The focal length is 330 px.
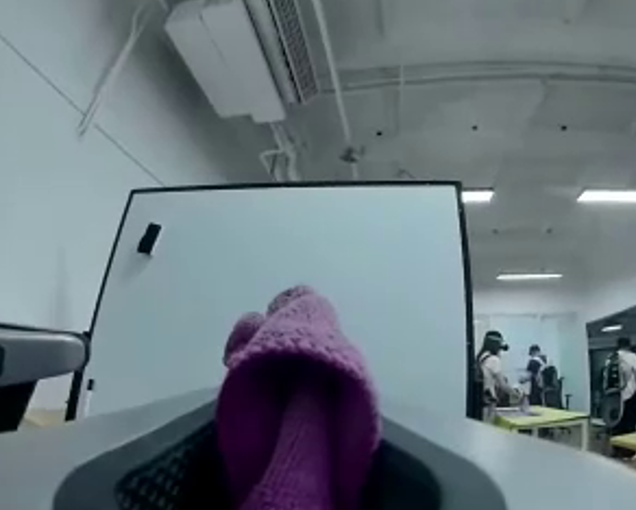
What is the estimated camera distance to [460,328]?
827mm

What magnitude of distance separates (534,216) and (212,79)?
206.79 inches

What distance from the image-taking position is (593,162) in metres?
3.429

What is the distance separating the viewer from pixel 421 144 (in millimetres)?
3591

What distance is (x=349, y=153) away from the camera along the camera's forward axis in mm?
2658

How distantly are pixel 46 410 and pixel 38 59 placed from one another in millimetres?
1571

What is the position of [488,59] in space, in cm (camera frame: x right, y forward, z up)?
(139.1, 223.2, 152.1)

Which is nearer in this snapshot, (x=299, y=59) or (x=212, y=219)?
(x=212, y=219)

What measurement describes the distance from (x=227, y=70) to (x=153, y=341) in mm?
1735

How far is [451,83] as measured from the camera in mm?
2483

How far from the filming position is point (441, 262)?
2.938 ft

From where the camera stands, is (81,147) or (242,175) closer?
(81,147)

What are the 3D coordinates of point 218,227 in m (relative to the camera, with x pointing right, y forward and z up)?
(-0.325, 1.044, 0.088)

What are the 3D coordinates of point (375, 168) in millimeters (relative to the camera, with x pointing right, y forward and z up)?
(749, 4112, 1097)

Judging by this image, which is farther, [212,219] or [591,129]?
[591,129]

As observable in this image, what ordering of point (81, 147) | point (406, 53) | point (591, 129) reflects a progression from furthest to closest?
point (591, 129) > point (406, 53) > point (81, 147)

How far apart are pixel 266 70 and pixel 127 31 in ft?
2.929

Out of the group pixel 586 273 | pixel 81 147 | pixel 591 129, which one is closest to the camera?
pixel 81 147

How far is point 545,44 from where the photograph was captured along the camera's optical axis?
2.001m

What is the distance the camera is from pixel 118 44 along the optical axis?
1450 millimetres

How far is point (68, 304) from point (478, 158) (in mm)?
4194

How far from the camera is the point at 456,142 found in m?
3.505

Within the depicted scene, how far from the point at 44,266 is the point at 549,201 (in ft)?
18.992
